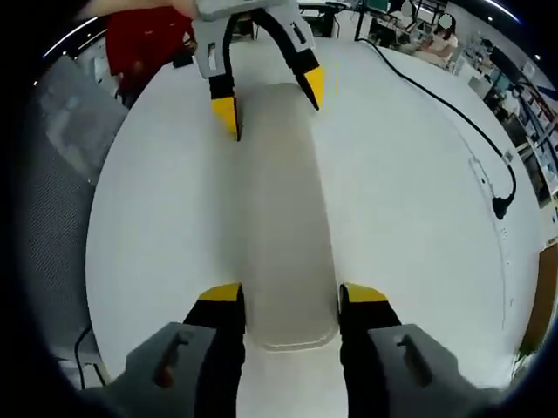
**How far is the surface at x=201, y=158 from where the picture was taken?
A: 27 cm B: 17 cm**
B

**Say whether the surface at x=396, y=73 sits closer to the lens than the surface at x=356, y=212 does.
A: No B: Yes**
A

**Which lies at a shorter distance from the camera: the surface at x=280, y=220 or the surface at x=361, y=143?
A: the surface at x=280, y=220 B: the surface at x=361, y=143**
A

**Does the surface at x=413, y=165 sit beyond the 10 cm mark from the camera?
A: Yes B: No**
A

**I'd like the distance from the camera to the surface at x=411, y=310.
A: 11 cm B: 5 cm**
A

**Measure the straight-line distance from the surface at x=201, y=158 to the surface at x=411, y=310.
A: 14 cm B: 9 cm C: 41 cm D: 24 cm**
D

